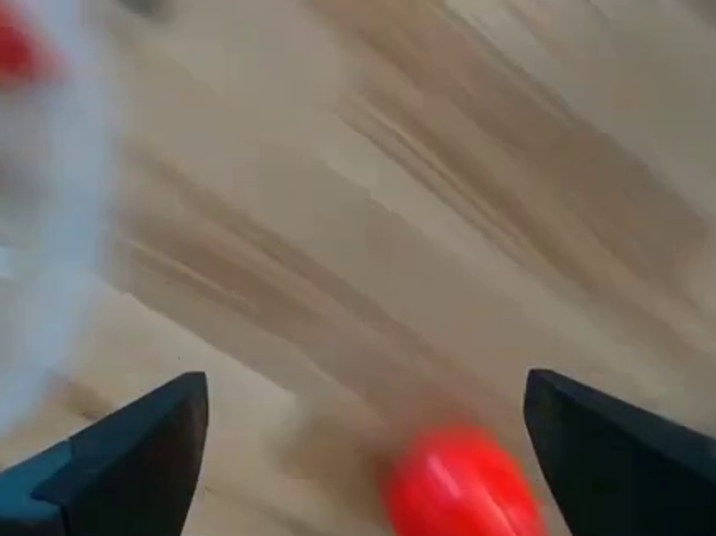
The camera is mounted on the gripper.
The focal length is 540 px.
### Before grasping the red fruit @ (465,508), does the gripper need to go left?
Nope.

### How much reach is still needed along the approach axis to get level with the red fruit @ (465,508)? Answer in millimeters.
About 72 millimeters.

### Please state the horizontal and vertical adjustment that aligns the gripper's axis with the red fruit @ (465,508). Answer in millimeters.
44 millimeters to the right, 93 millimeters down.

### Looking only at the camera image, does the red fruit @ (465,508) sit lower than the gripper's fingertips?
Yep.

